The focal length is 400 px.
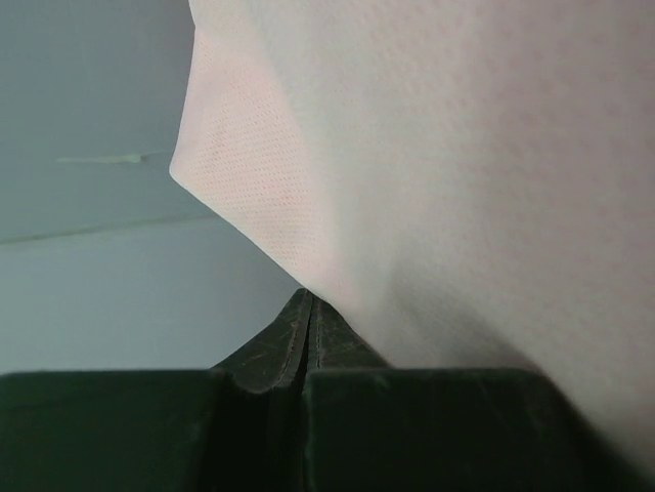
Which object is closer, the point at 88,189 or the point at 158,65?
the point at 158,65

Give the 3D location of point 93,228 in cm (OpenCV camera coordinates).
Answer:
(-11.0, -1.1, 18.4)

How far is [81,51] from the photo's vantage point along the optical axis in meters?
0.13

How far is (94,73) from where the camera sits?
138 millimetres

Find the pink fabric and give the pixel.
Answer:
(461,154)

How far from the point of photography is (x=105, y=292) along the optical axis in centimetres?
18.5

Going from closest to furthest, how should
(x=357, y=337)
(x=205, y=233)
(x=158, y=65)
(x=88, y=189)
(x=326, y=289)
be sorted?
(x=357, y=337) → (x=326, y=289) → (x=158, y=65) → (x=88, y=189) → (x=205, y=233)

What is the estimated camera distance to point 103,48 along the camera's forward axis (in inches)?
5.24

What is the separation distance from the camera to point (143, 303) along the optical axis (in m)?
0.19

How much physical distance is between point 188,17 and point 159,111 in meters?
0.04

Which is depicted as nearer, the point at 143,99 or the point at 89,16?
the point at 89,16

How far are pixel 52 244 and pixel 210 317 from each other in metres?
0.08

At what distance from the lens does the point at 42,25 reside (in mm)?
123

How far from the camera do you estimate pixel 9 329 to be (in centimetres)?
17.4

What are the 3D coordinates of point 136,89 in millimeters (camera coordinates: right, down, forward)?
(-72, -60, 147)

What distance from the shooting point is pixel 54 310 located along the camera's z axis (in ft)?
0.59

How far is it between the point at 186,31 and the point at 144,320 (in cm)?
12.6

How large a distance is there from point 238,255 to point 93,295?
0.224 feet
